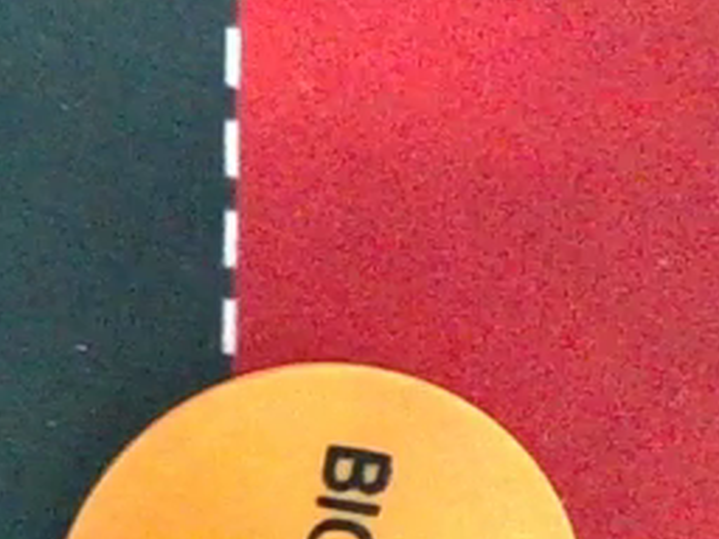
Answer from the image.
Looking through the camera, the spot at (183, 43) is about 95 millimeters away.
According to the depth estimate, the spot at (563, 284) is 104 millimeters from the camera.
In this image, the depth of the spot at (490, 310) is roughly 102 millimeters.
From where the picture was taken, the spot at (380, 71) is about 99 millimeters away.
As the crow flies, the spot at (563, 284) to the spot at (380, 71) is 25 millimeters.
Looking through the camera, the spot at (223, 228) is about 96 millimeters away.
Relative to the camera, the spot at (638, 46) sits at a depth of 104 millimeters.
